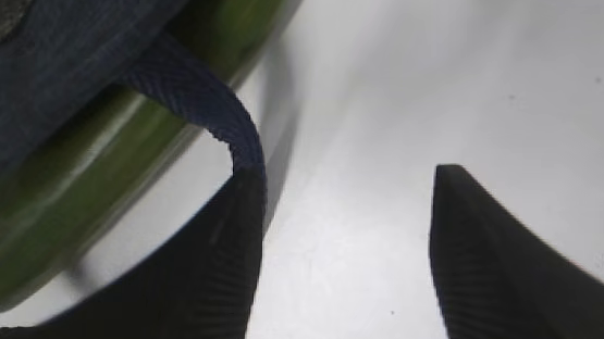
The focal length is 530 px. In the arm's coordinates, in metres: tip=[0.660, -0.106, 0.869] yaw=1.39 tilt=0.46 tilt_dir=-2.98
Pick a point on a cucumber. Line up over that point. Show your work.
Cucumber: at (227, 1)
Spot straight below the gripper: (375, 161)
Offset right in the image: about -0.041 m
Offset up in the image: about 0.053 m
Image right, in the arm's axes = (cos(yaw), sin(yaw)) = (cos(1.39), sin(1.39)) = (0.180, 0.984)
Image up, in the arm's axes = (-sin(yaw), cos(yaw)) = (-0.984, 0.180)
Move = offset right * image right + offset up * image up = -0.041 * (0.180, 0.984) + 0.053 * (-0.984, 0.180) = (-0.060, -0.031) m
Goal = tip + move = (0.660, -0.106) + (-0.060, -0.031) = (0.600, -0.137) m
Length of the move = sqrt((-0.060)^2 + (-0.031)^2) = 0.068 m
Lined up to begin with (within 0.02 m)? 0.068 >= 0.02, so no
